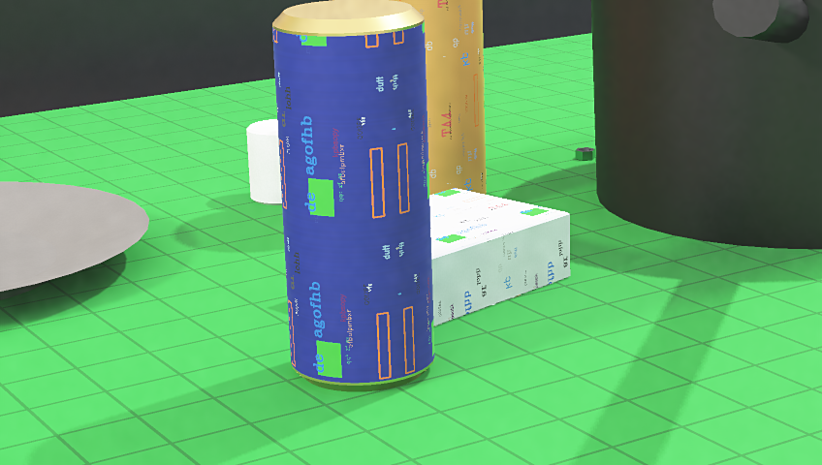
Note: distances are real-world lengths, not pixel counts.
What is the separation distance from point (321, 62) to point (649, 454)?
0.170 m

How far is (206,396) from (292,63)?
0.124m

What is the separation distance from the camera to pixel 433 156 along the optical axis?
32.16 inches

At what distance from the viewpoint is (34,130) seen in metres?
1.058

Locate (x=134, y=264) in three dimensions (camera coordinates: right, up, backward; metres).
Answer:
(-0.124, -0.015, -0.780)

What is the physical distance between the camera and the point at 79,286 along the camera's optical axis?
0.752 metres

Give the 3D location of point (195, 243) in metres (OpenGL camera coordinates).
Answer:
(-0.101, -0.005, -0.809)

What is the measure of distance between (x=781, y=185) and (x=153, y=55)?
0.622 metres

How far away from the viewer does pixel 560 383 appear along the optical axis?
623 mm

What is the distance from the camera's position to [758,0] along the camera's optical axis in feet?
1.897

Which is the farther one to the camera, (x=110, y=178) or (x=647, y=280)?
(x=110, y=178)

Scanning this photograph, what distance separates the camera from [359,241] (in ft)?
1.971

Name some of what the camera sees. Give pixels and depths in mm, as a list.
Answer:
- nut [584, 154]: 937 mm

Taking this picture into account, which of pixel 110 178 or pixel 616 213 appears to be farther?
pixel 110 178

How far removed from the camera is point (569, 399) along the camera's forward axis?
607 mm

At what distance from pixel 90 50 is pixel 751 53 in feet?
2.029

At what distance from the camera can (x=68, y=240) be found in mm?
797
